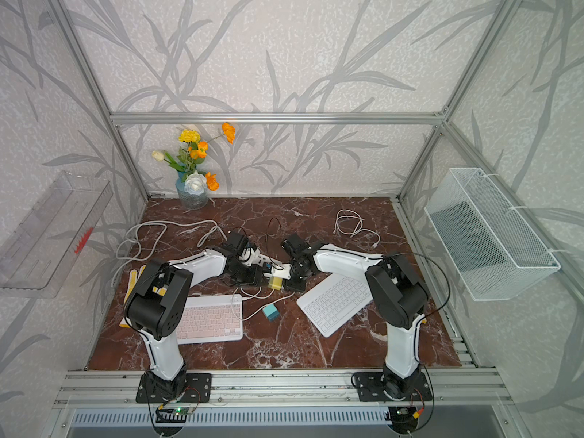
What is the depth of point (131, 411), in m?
0.717
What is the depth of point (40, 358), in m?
0.685
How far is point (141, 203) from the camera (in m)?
1.247
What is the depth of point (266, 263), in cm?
84.7
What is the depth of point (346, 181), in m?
1.222
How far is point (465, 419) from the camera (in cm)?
71.0
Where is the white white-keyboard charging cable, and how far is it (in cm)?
(347, 222), 114.2 cm
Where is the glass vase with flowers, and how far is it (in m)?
(193, 185), 0.899 m
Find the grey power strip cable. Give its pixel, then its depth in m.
(191, 219), 1.149 m
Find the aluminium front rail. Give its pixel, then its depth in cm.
(75, 389), 76.1 cm
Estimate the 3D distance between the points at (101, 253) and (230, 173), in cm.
58.3
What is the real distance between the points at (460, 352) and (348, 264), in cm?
58.5
